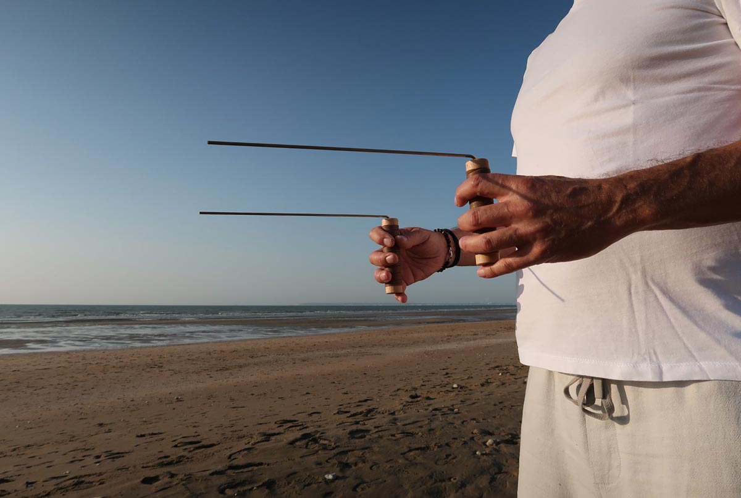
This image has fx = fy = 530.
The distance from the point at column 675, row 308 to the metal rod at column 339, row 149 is 35.7 cm.
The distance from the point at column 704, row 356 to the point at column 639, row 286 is 5.8 cm.
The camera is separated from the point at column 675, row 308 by 35.3 cm.
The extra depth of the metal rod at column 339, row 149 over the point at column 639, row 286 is 20.8 cm.
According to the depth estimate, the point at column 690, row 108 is 36.5 cm from the camera.
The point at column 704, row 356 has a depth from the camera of 34.0 cm.
